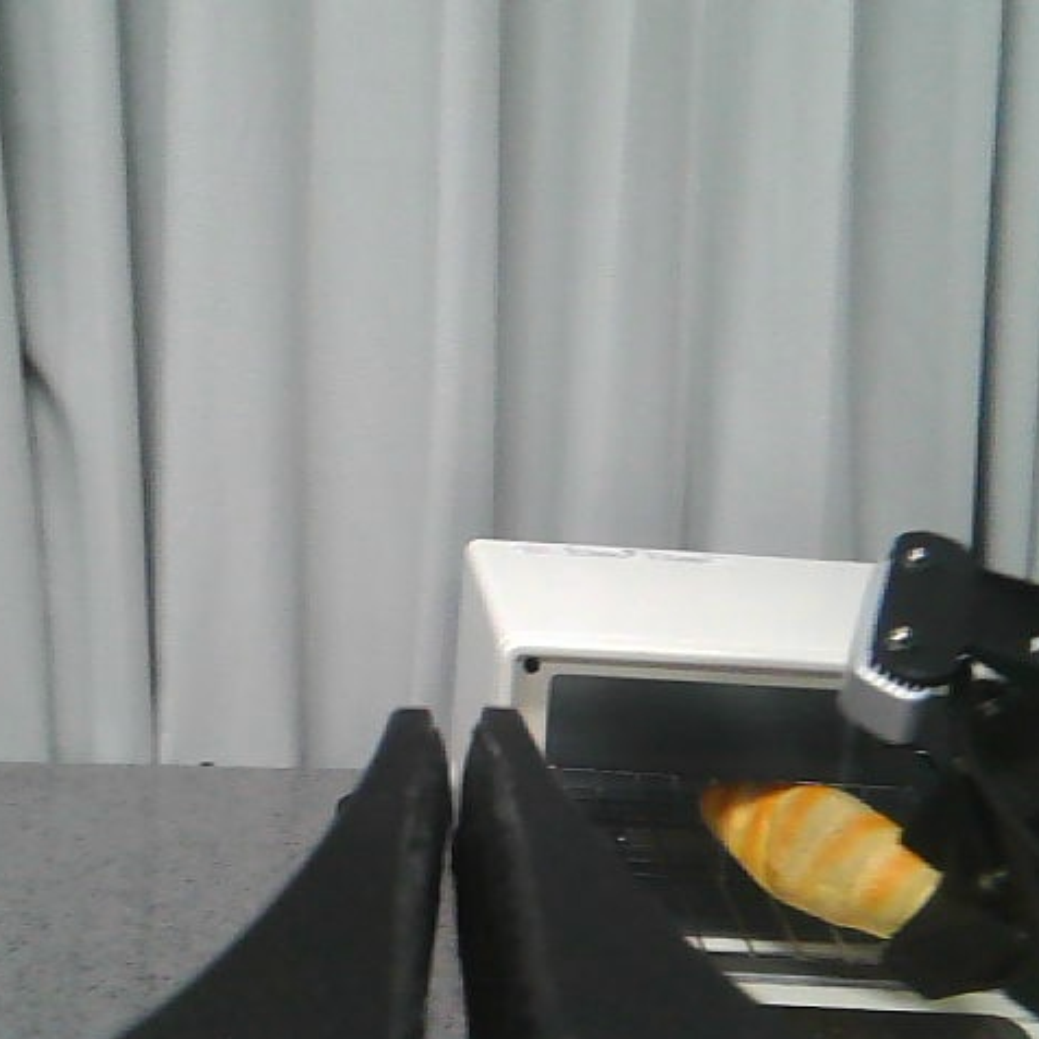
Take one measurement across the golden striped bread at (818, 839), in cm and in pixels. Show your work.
Physical span ≈ 6.1 cm
Opposite edges: (781, 901), (848, 793)
Span in pixels = √((848 − 781)² + (901 − 793)²) = 127 px
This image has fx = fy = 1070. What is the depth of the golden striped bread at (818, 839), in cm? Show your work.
Depth = focal length × physical span / span in pixels = 1070 × 6.1 / 127 = 51.4 cm
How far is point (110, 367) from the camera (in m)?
0.724
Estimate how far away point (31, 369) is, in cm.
74.3
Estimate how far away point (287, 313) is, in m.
0.738
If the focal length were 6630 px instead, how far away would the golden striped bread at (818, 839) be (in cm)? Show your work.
Depth = focal length × physical span / span in pixels = 6630 × 6.1 / 127 = 318.4 cm
